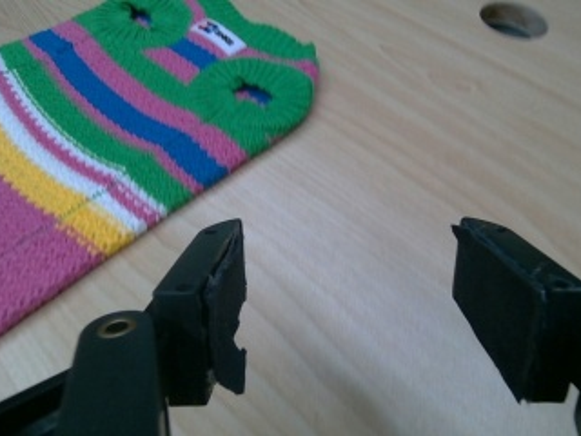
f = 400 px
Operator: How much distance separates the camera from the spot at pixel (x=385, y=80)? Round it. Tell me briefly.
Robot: Around 24 cm.
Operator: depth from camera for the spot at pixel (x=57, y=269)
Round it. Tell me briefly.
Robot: About 16 cm from the camera.
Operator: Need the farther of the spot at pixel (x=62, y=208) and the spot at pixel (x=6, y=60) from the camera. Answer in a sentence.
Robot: It would be the spot at pixel (x=6, y=60).
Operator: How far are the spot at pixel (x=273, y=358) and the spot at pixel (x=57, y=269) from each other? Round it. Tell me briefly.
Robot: Somewhere around 9 cm.
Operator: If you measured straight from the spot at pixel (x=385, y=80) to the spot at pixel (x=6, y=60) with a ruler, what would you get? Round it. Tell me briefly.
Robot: Close to 22 cm.
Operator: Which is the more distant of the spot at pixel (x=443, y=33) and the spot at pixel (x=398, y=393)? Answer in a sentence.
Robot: The spot at pixel (x=443, y=33) lies farther out.
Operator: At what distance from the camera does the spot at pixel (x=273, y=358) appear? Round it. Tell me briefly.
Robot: Around 15 cm.
